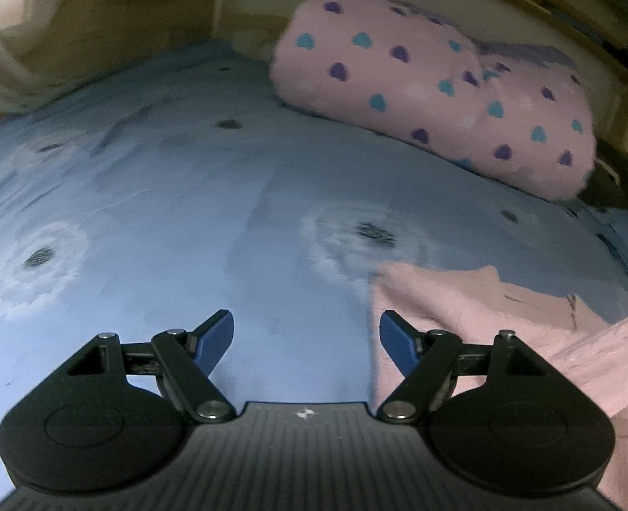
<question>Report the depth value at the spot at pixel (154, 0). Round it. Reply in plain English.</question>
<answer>The z-distance from the camera to the spot at pixel (154, 0) is 0.66 m.</answer>
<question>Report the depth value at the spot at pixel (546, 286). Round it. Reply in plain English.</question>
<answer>The z-distance from the camera to the spot at pixel (546, 286) is 0.37 m.</answer>
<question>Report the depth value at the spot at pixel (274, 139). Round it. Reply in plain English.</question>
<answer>The z-distance from the camera to the spot at pixel (274, 139) is 0.56 m.</answer>
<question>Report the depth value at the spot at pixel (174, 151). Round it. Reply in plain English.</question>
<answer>The z-distance from the camera to the spot at pixel (174, 151) is 0.46 m.</answer>
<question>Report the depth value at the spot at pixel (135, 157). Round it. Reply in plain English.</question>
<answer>The z-distance from the camera to the spot at pixel (135, 157) is 0.42 m.</answer>
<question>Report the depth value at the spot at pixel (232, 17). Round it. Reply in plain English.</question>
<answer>The z-distance from the camera to the spot at pixel (232, 17) is 1.05 m.</answer>
